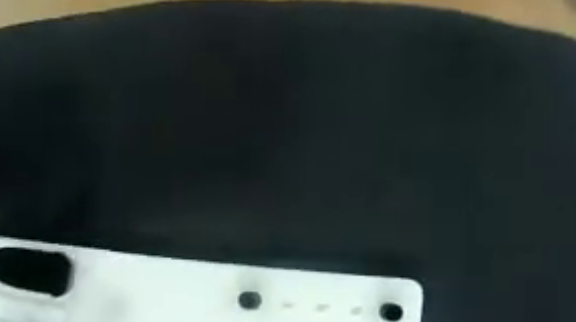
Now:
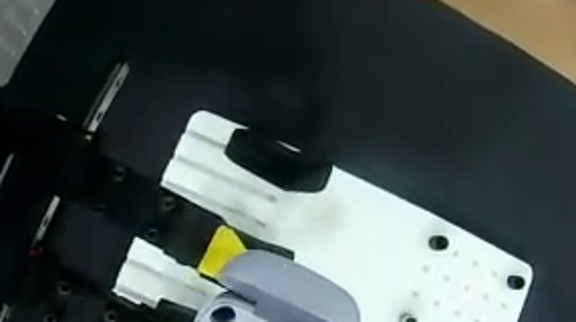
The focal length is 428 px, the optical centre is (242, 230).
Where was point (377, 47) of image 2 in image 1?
[138, 92]
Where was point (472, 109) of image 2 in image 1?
[270, 110]
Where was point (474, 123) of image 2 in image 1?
[277, 126]
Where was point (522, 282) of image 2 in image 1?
[401, 308]
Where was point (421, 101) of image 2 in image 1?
[200, 130]
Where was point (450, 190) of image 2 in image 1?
[260, 223]
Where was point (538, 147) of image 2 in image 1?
[386, 114]
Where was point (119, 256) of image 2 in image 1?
out of view
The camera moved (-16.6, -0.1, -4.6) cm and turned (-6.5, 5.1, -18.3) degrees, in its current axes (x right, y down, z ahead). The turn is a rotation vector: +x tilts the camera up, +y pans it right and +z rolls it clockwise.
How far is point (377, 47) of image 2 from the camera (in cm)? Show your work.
In image 1: (138, 92)
Lens distortion: too large to triangulate
Depth ≈ 30.8 cm
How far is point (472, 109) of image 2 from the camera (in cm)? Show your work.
In image 1: (270, 110)
Lens distortion: too large to triangulate
Depth ≈ 30.5 cm
